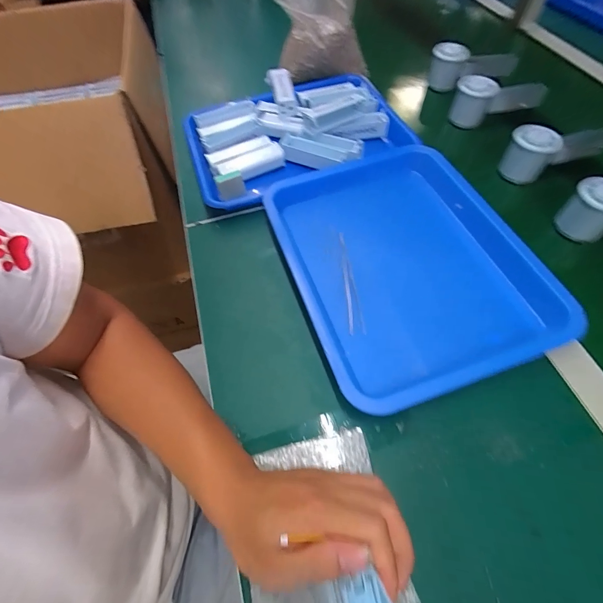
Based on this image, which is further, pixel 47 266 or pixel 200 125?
pixel 200 125

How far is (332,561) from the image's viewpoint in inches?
7.81

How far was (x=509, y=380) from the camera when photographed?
319mm

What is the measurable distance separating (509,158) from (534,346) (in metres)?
0.306

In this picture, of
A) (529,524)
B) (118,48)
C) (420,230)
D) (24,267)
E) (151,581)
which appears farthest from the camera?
(118,48)

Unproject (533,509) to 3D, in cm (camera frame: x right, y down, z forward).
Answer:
(19.7, 17.6, 27.5)

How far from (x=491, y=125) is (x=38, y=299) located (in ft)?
2.345

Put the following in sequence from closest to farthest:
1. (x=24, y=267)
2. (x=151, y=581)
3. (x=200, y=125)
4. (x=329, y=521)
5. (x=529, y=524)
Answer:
(x=329, y=521), (x=24, y=267), (x=529, y=524), (x=151, y=581), (x=200, y=125)

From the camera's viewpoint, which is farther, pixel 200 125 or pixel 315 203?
pixel 200 125

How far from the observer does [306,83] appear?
23.28 inches

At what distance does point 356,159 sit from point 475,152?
13.99 inches

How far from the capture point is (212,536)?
390 mm

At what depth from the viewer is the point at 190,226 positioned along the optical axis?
46.5cm

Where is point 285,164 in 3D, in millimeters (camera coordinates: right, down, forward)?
(-25, -216, 511)

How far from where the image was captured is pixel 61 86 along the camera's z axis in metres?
0.729

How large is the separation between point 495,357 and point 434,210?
22.2cm

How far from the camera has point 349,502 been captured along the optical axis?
0.726ft

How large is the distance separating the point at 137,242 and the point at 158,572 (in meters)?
0.544

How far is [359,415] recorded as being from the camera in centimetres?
31.9

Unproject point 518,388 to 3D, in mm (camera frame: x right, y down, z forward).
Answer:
(211, 85, 316)

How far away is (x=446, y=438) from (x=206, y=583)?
12.41 inches

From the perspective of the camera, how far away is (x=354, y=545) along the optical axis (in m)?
0.200

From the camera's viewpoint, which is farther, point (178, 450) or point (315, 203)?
point (315, 203)
